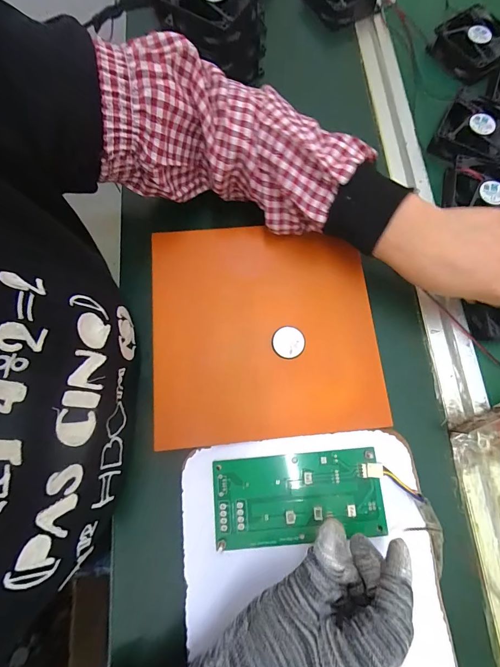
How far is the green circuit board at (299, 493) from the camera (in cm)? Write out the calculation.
Edge pixels: (214, 508), (382, 494)
Actual size ≈ 13.5 cm
Size in pixels = √((382 - 214)² + (508 - 494)²) = 169 px
Focal length ≈ 330 px
Depth = focal length × actual size / size in pixels = 330 × 13.5 / 169 = 26.4 cm
